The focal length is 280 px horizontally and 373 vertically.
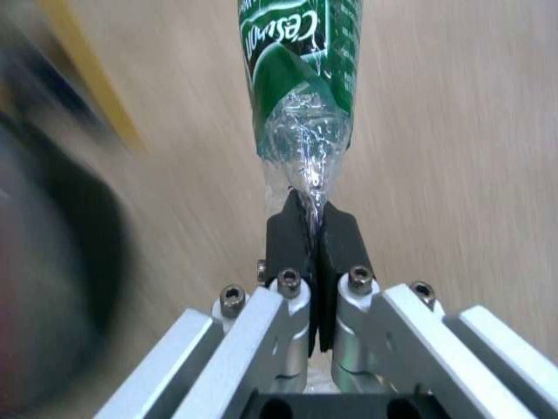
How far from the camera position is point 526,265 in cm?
33.3

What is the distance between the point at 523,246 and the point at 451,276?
0.318ft

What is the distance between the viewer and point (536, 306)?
1.021 feet

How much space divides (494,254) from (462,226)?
0.042m

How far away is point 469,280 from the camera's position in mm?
333

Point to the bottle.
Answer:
[302, 87]

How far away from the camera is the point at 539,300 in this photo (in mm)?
314

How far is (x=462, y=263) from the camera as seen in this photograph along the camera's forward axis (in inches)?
13.53

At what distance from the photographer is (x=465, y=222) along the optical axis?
0.367 m

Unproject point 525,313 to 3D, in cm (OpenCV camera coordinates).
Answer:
(27.3, 8.8, 31.0)

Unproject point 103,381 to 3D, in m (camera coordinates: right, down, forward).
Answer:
(-0.207, 0.152, 0.326)

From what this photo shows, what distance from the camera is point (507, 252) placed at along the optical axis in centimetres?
34.2

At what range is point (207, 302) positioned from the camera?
0.355 m
